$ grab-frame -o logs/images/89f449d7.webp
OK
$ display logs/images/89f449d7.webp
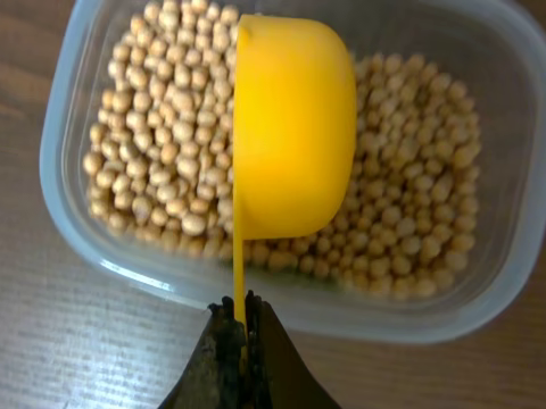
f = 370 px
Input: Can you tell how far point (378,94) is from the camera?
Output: Approximately 14.7 cm.
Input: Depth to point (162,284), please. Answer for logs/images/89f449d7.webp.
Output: Approximately 11.3 cm.
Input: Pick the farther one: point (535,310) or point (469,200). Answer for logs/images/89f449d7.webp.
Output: Point (535,310).
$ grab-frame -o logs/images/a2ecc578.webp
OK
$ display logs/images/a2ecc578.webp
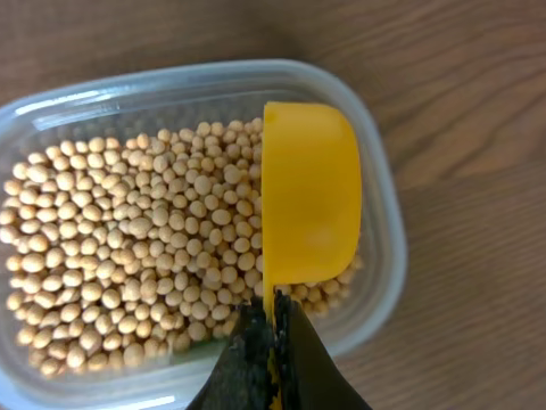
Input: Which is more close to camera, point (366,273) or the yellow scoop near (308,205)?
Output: The yellow scoop near (308,205).
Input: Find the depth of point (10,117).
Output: Approximately 12.6 cm.
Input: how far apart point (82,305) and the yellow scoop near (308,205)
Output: Approximately 9.9 cm.
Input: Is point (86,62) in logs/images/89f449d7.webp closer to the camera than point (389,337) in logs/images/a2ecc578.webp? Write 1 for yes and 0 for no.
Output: 1
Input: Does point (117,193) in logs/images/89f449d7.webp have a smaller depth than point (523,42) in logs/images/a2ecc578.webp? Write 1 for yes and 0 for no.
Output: 1
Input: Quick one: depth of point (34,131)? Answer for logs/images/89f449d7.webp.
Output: Approximately 17.7 cm.
